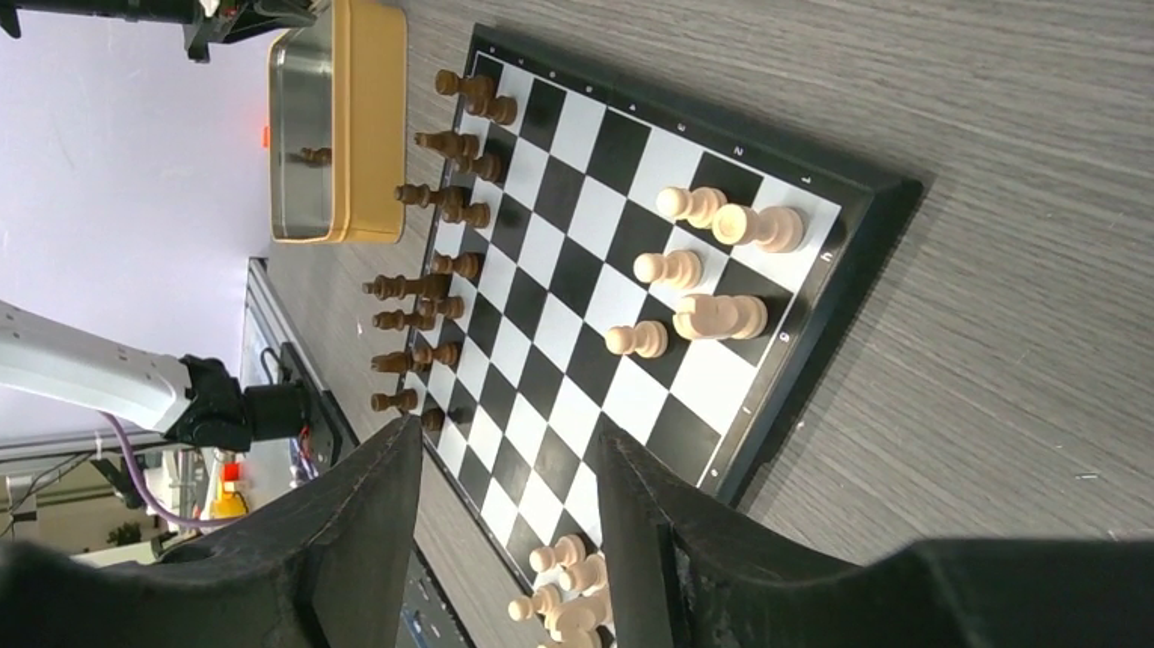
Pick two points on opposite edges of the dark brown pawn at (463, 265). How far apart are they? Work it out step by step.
Physical span ≈ 3.0 cm
Endpoints: (432, 265), (480, 265)
Span in pixels = 480 − 432 = 48 px
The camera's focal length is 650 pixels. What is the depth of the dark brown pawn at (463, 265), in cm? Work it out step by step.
Depth = focal length × physical span ÷ span in pixels = 650 × 3.0 ÷ 48 = 40.6 cm
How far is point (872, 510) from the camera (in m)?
0.23
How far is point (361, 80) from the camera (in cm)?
48.3
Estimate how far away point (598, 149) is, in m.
0.31
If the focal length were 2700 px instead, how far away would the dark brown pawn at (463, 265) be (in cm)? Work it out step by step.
Depth = focal length × physical span ÷ span in pixels = 2700 × 3.0 ÷ 48 = 168.8 cm
